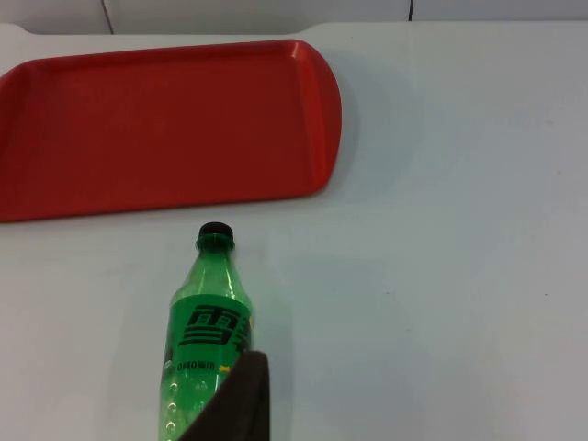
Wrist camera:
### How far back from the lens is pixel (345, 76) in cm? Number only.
65.1

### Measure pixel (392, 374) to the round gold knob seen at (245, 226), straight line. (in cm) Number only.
Not in frame.

